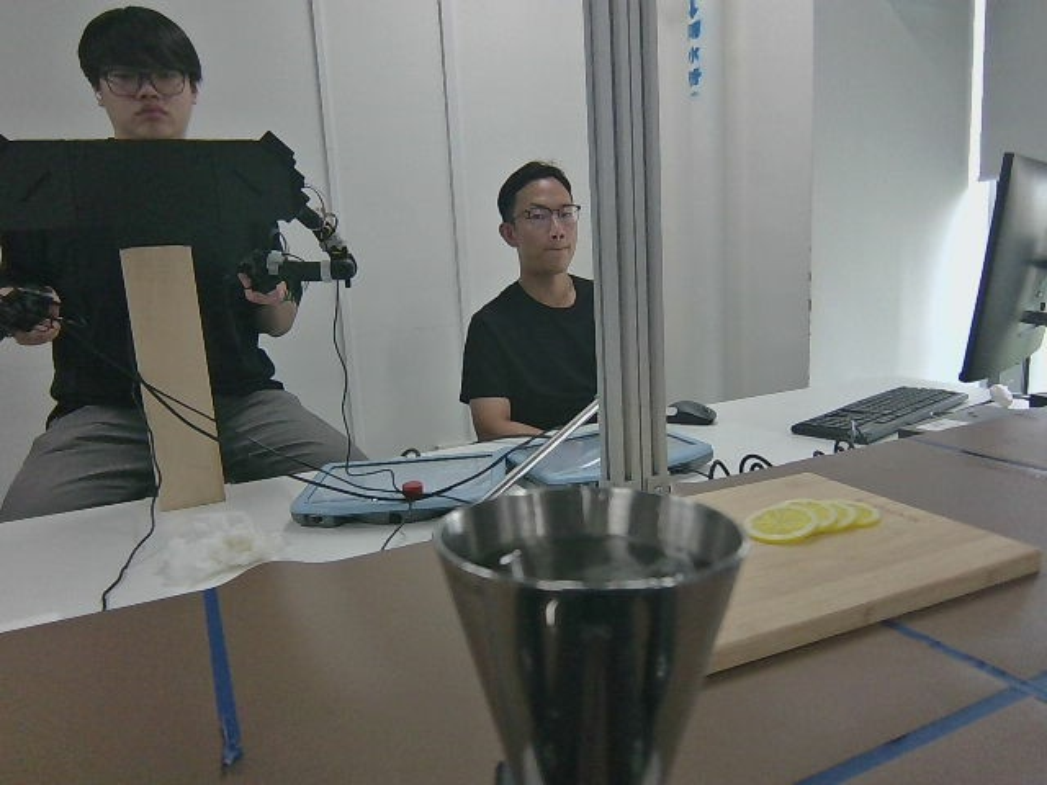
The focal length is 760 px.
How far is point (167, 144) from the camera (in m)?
1.080
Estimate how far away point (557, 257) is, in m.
1.821
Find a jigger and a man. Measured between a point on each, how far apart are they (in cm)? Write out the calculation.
Jigger: at (591, 592), depth ≈ 9.8 cm
Man: at (529, 360), depth ≈ 183.9 cm
Gap across the image ≈ 11.3 cm
Depth gap = 183.9 - 9.8 = 174.1 cm
Total distance = sqrt(gap across the image^2 + depth gap^2) = sqrt(11.3^2 + 174.1^2) = 174.5 cm
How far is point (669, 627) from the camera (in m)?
0.102
